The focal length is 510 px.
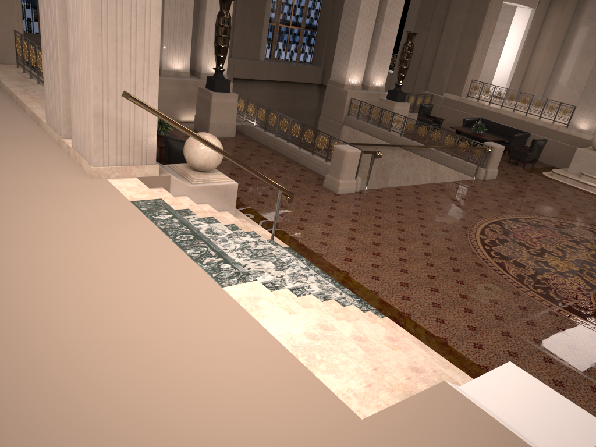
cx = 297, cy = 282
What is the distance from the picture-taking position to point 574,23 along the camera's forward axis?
64.1ft

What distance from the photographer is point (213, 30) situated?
12.1m

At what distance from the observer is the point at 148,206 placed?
5043mm

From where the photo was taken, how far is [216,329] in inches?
135

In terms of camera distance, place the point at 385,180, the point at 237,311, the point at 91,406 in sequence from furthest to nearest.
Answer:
the point at 385,180
the point at 237,311
the point at 91,406

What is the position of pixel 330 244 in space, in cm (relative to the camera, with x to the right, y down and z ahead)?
(47, -55, 743)

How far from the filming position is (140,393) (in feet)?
9.12

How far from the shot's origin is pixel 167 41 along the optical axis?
455 inches

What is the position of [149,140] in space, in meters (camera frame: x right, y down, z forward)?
(-1.63, -1.55, 5.62)

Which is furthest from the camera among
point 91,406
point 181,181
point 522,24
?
point 522,24

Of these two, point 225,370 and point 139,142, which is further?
point 139,142

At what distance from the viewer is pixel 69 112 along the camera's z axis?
597 cm

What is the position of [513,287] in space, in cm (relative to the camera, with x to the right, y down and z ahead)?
(302, 8, 718)

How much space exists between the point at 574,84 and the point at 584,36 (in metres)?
1.66

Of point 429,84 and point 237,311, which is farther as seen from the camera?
point 429,84

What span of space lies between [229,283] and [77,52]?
3094mm

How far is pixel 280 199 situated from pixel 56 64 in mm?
2933

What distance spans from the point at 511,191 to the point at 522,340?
6989 millimetres

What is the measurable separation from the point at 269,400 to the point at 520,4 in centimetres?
2031

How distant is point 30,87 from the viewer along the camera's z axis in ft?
26.4

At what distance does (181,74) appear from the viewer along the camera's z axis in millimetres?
12093

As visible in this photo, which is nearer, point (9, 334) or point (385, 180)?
point (9, 334)

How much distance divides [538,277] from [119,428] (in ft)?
22.6
